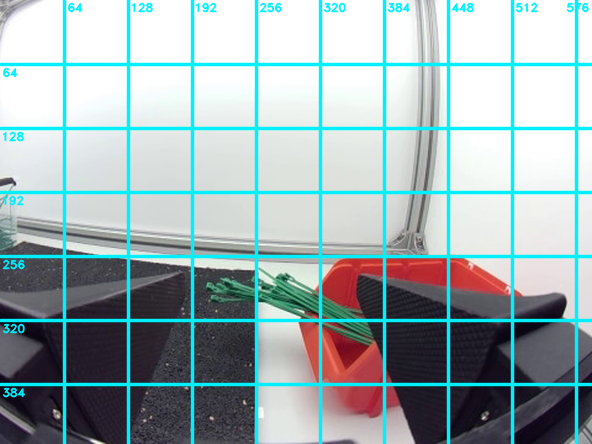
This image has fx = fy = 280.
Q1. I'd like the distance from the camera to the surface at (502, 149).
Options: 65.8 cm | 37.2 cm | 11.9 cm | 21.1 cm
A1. 37.2 cm

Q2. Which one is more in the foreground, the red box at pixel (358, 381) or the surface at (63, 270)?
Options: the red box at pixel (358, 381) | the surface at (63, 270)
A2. the red box at pixel (358, 381)

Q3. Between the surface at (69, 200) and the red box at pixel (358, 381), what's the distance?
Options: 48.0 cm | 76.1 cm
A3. 76.1 cm

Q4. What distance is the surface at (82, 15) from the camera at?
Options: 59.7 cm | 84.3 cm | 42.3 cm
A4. 42.3 cm

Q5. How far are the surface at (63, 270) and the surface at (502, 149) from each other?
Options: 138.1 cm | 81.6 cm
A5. 81.6 cm

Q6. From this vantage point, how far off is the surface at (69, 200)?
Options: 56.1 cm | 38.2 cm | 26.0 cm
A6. 56.1 cm

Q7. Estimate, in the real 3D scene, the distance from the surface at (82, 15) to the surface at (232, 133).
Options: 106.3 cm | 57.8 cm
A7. 57.8 cm

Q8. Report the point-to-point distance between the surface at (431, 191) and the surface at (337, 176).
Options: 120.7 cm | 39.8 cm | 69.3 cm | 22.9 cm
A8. 22.9 cm

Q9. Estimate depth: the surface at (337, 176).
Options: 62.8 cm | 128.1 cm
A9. 62.8 cm

